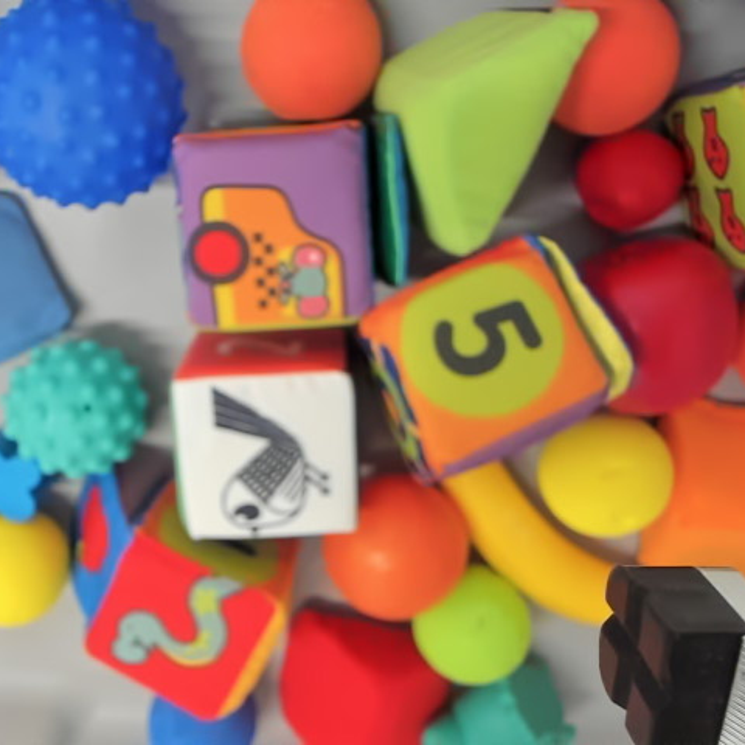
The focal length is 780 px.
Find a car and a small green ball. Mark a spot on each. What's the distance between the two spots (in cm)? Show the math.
Car: at (273, 222), depth ≈ 30.5 cm
Small green ball: at (472, 626), depth ≈ 38.8 cm
Offset across the image ≈ 20.6 cm
Depth offset = 38.8 - 30.5 = 8.3 cm
Total distance = √(offset across the image² + depth offset²) = √(20.6² + 8.3²) = 22.2 cm
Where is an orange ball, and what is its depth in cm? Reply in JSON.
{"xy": [395, 547], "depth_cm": 36.2}
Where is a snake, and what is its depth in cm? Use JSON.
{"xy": [204, 634], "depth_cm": 36.5}
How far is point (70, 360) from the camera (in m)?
0.362
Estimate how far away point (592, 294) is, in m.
0.338
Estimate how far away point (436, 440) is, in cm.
30.8
